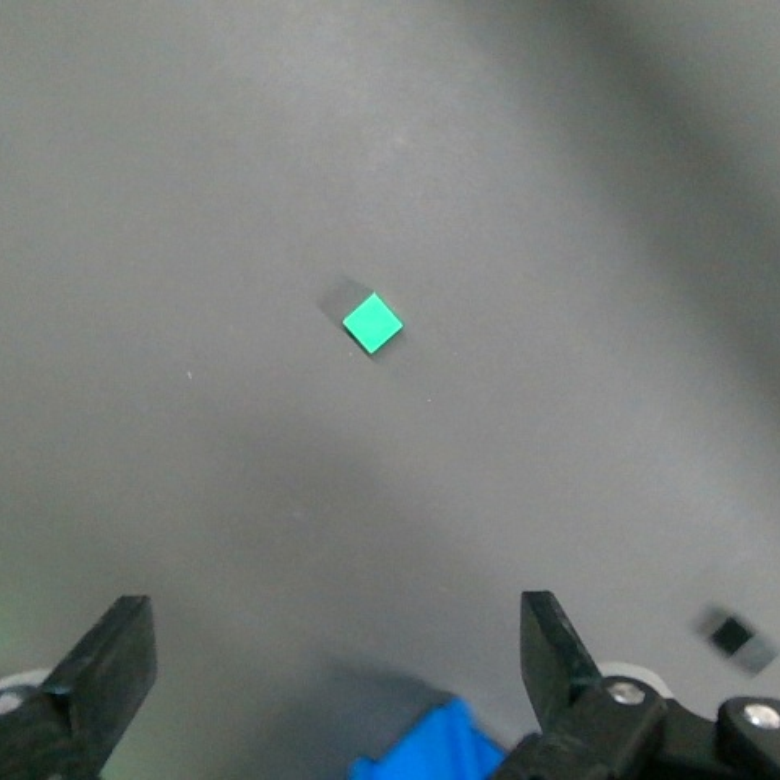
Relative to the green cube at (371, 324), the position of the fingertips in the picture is lower.
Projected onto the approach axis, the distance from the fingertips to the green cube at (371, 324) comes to 36.6 cm.
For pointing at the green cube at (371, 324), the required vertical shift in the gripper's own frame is up.
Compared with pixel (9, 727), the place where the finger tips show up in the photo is higher.
